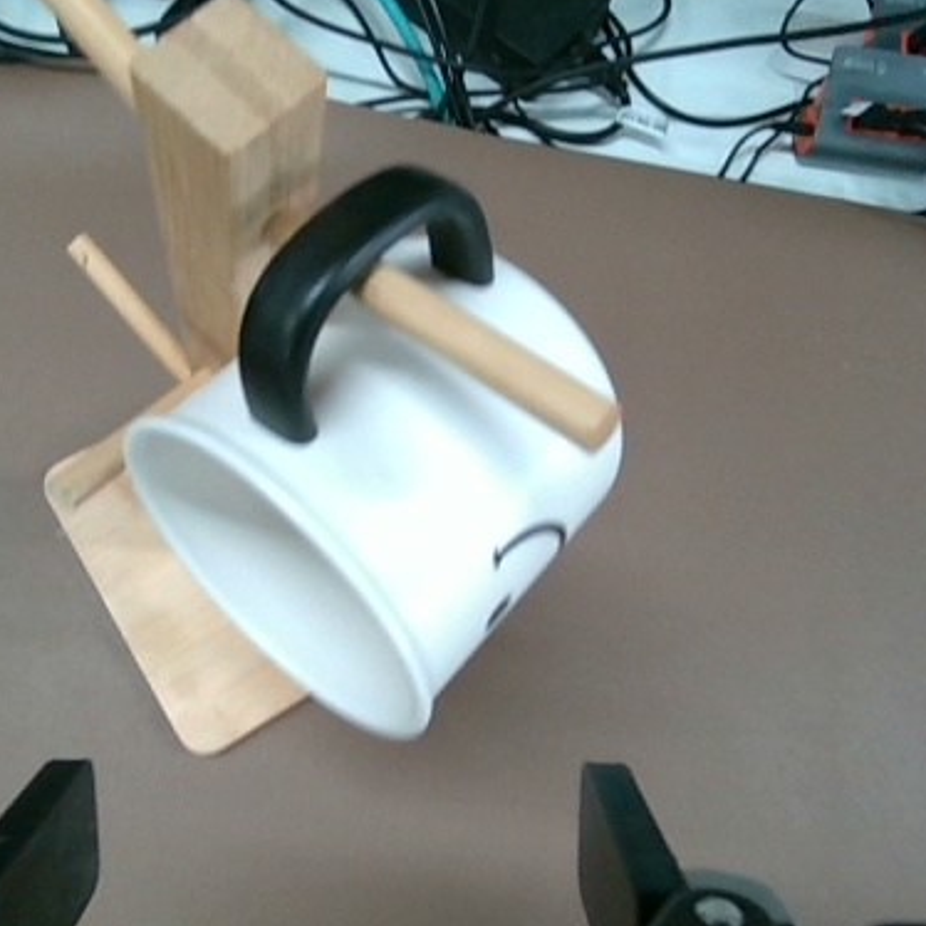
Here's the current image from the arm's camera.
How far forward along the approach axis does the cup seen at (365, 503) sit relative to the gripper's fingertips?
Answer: ~0.03 m
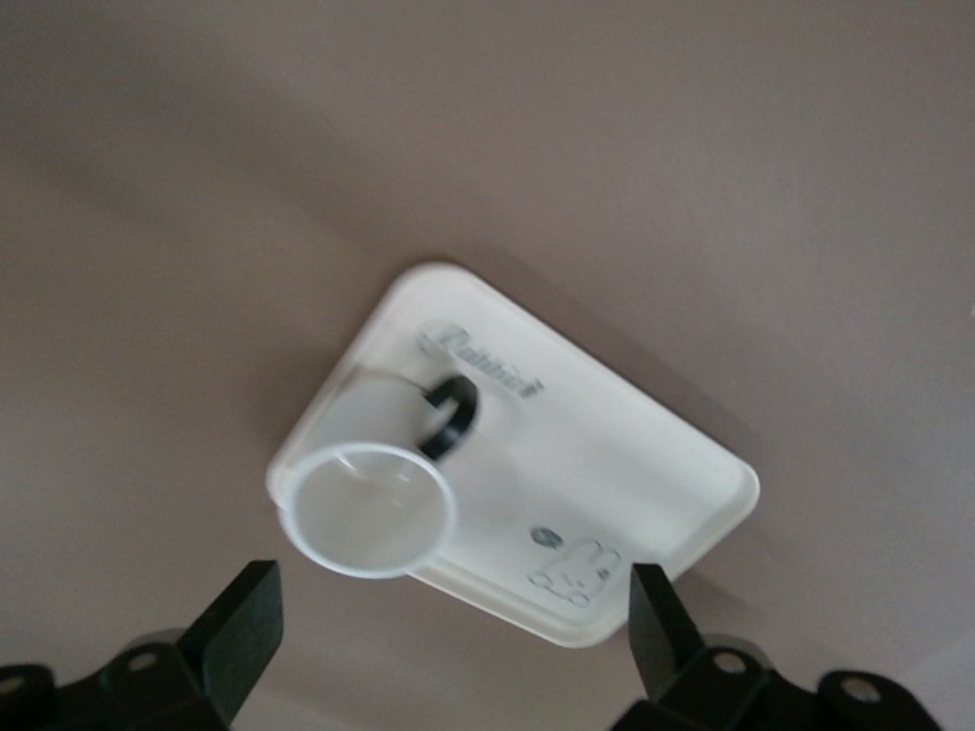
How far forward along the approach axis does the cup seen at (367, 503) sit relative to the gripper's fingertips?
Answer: ~0.24 m
